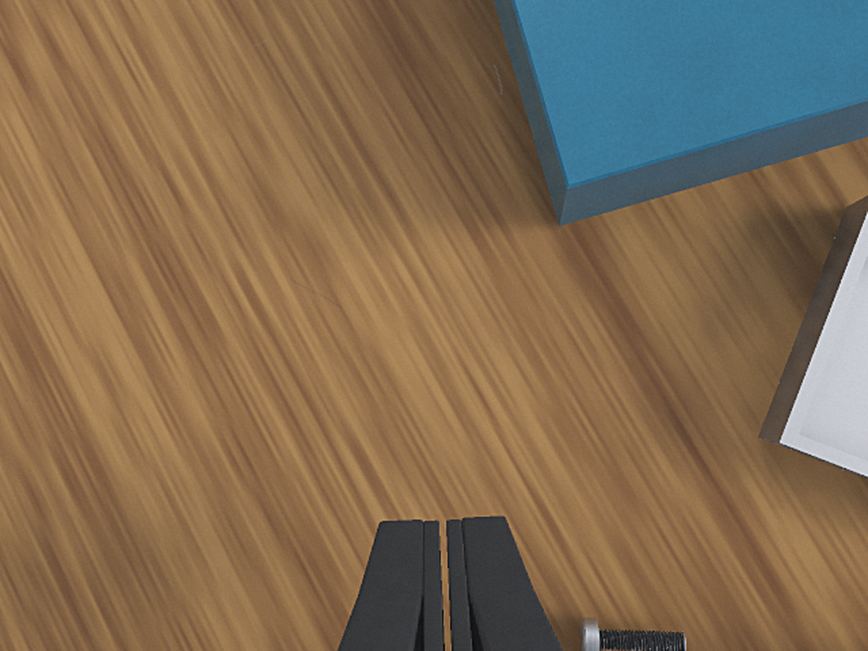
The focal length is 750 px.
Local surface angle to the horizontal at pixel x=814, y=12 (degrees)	0 degrees
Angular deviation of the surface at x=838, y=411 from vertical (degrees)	90 degrees
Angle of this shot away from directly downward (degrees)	8 degrees
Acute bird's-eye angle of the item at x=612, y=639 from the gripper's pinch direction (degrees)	2 degrees
